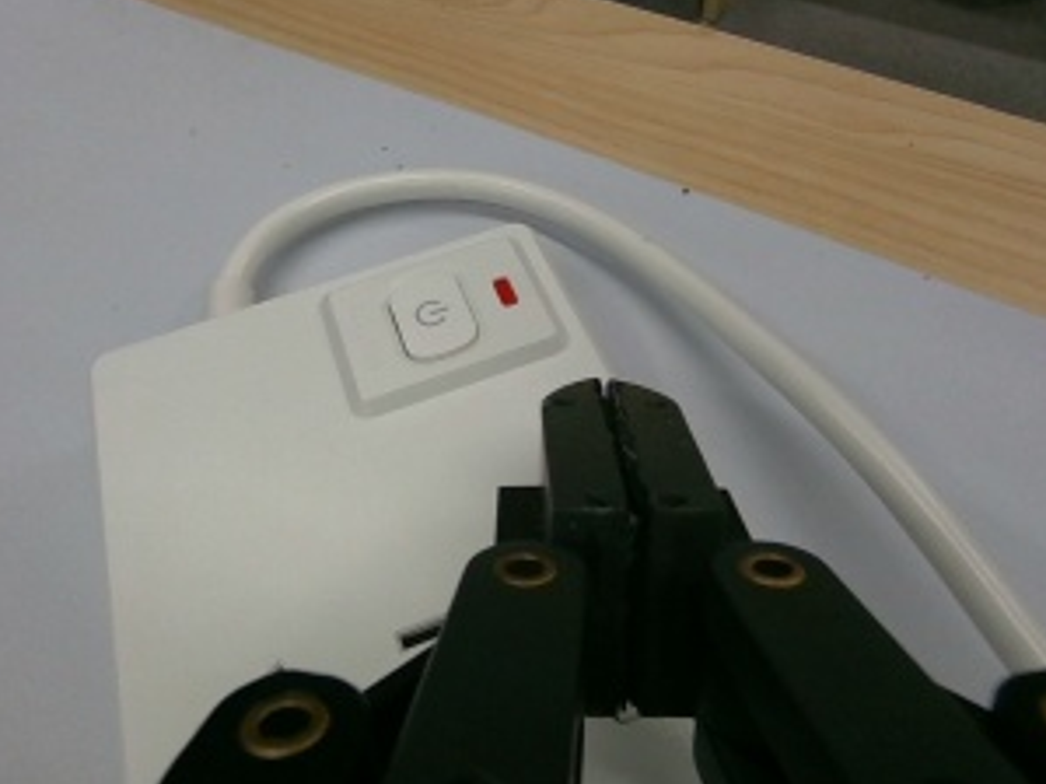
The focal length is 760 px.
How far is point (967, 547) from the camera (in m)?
0.11
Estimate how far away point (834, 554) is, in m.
0.14
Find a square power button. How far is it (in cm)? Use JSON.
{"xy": [442, 320], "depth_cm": 13.3}
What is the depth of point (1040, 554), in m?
0.13
